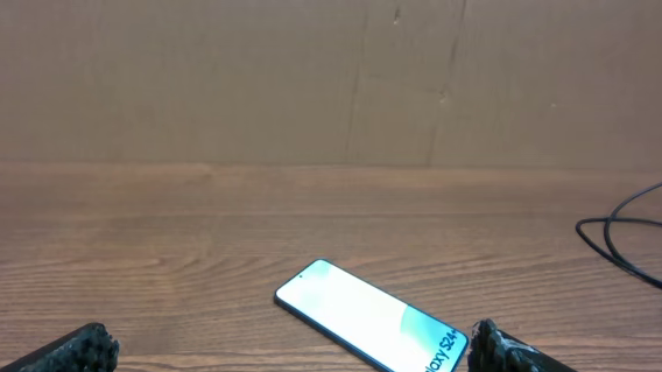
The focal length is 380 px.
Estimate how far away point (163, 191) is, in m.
0.524
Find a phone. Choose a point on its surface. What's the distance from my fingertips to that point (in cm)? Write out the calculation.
Where the fingertips would meet: pixel (293, 344), depth ≈ 9.5 cm
Phone: pixel (403, 342), depth ≈ 30.6 cm
Forward = object depth − fingertip depth = 30.6 − 9.5 = 21.1 cm
Right of the fingertips ≈ 8.7 cm
Down from the fingertips ≈ 7.3 cm
Distance = √(forward² + right² + down²) = √(21.1² + 8.7² + 7.3²) = 24.0 cm
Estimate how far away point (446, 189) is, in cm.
57.9
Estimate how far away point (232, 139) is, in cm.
60.5
